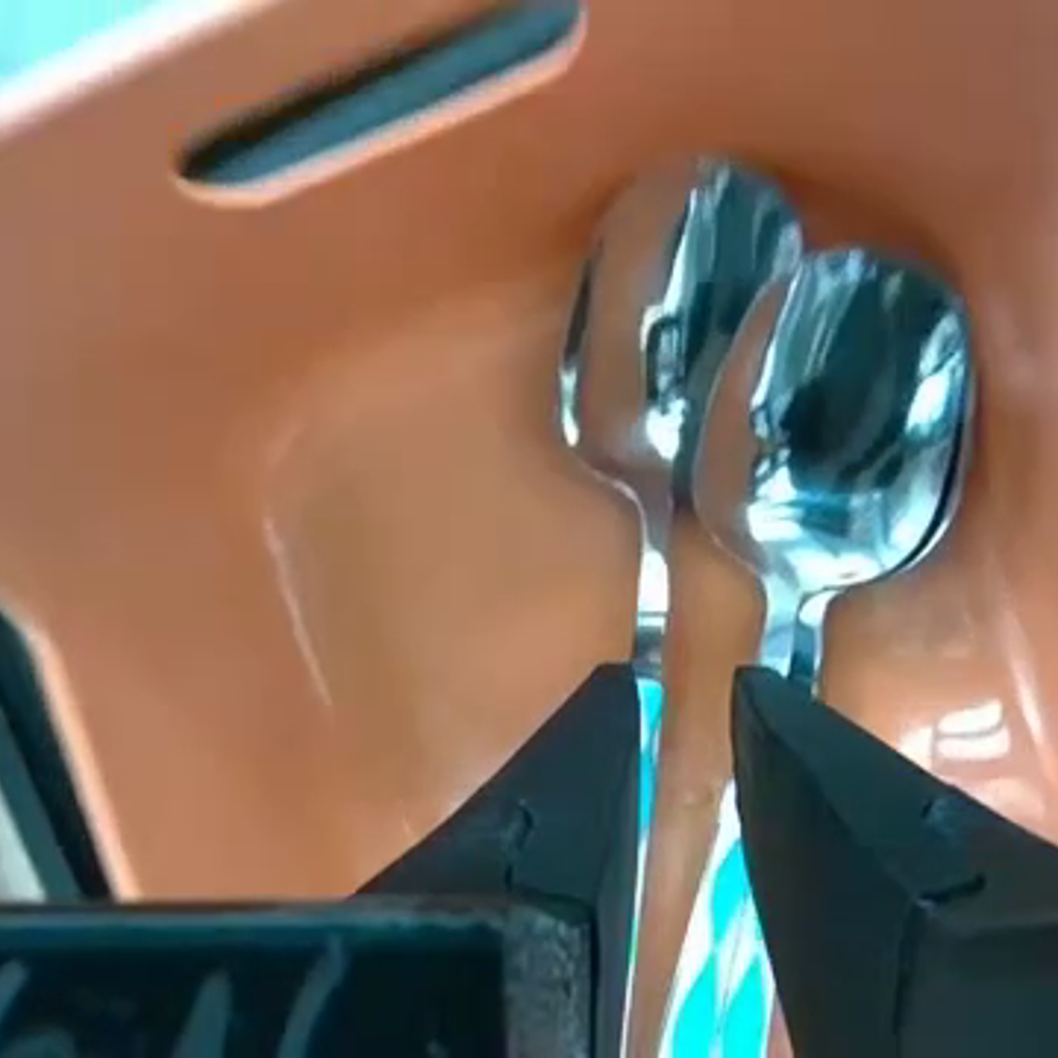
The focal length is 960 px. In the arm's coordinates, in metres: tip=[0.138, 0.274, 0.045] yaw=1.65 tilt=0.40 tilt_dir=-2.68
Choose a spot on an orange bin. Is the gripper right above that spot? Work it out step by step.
Orange bin: pixel (142, 395)
Going straight down, the gripper lands at: (706, 662)
Gap right in the image ≈ -0.076 m
Gap up in the image ≈ 0.040 m
Image right, in the arm's axes = (cos(yaw), sin(yaw)) = (cos(1.65), sin(1.65)) = (-0.079, 0.997)
Image up, in the arm's axes = (-sin(yaw), cos(yaw)) = (-0.997, -0.079)
Move = gap right × image right + gap up × image up = -0.076 × (-0.079, 0.997) + 0.040 × (-0.997, -0.079) = (-0.034, -0.079) m
Goal = tip + move = (0.138, 0.274) + (-0.034, -0.079) = (0.104, 0.195) m
Distance to move = √((-0.034)² + (-0.079)²) = 0.086 m
Lined up (within 0.02 m)? 0.086 ≥ 0.02, so no
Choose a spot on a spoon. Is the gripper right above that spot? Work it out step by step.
Spoon: pixel (836, 427)
Going straight down, the gripper lands at: (706, 662)
Gap right in the image ≈ 0.020 m
Gap up in the image ≈ 0.035 m
Image right, in the arm's axes = (cos(yaw), sin(yaw)) = (cos(1.65), sin(1.65)) = (-0.079, 0.997)
Image up, in the arm's axes = (-sin(yaw), cos(yaw)) = (-0.997, -0.079)
Move = gap right × image right + gap up × image up = 0.020 × (-0.079, 0.997) + 0.035 × (-0.997, -0.079) = (-0.036, 0.017) m
Goal = tip + move = (0.138, 0.274) + (-0.036, 0.017) = (0.102, 0.291) m
Distance to move = √((-0.036)² + 0.017²) = 0.040 m
Lined up (within 0.02 m)? 0.040 ≥ 0.02, so no
